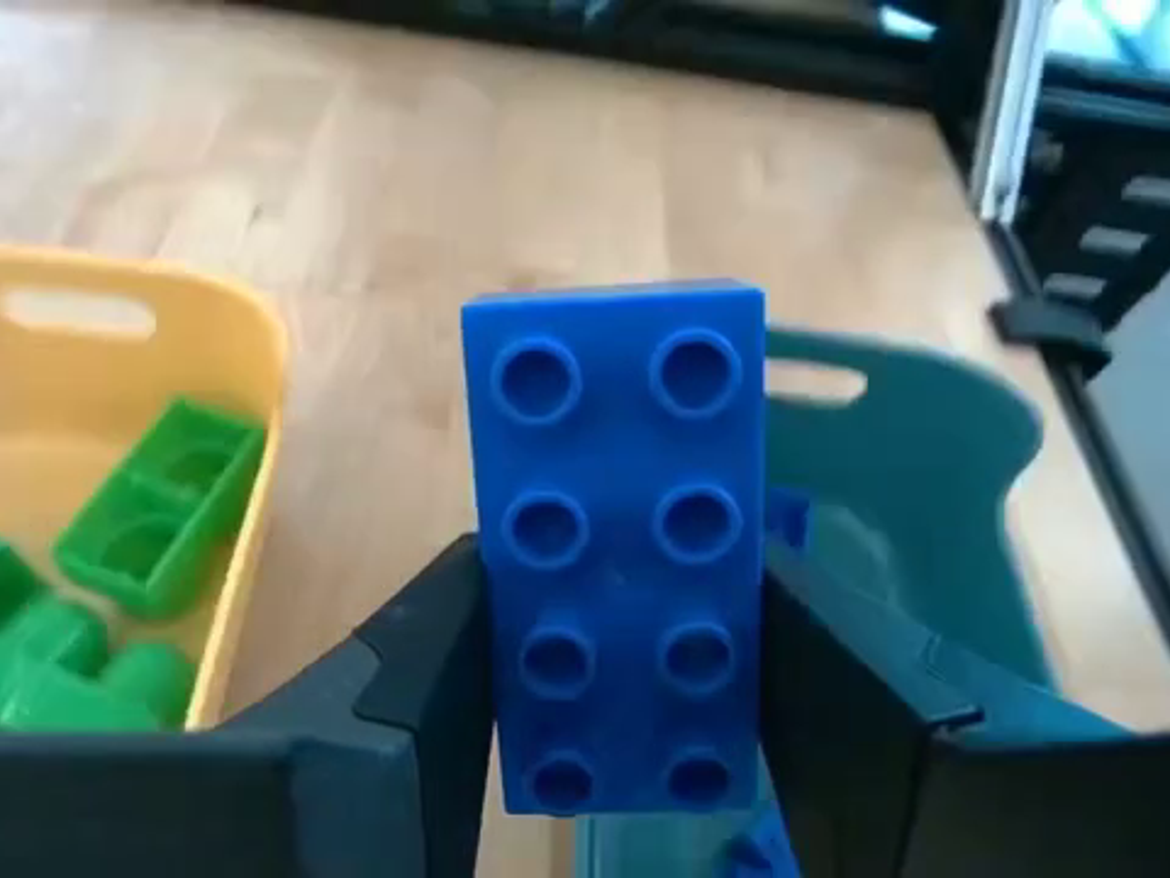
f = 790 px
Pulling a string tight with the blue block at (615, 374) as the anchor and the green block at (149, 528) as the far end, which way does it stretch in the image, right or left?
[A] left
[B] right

A

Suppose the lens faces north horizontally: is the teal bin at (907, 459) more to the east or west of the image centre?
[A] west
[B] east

B

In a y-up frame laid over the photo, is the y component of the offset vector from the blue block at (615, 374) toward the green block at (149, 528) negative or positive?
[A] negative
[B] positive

A

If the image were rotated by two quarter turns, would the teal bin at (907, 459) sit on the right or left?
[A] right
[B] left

B

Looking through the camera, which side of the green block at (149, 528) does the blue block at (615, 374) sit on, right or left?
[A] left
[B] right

B

